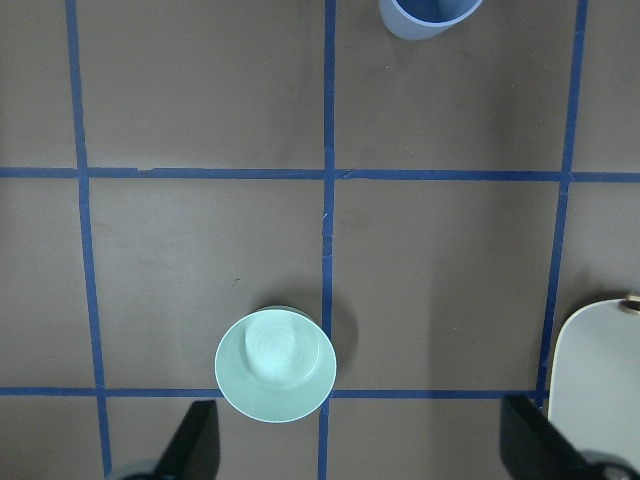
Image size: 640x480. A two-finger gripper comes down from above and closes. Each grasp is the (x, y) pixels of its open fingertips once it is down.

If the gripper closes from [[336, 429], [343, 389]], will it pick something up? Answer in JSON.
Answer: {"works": false, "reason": "misses"}

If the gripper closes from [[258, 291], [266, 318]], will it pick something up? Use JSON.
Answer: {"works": true}

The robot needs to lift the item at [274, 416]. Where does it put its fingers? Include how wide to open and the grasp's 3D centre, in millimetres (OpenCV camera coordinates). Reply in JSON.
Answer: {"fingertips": [[211, 343], [245, 349]], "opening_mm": 36, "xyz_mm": [-97, 110, 480]}

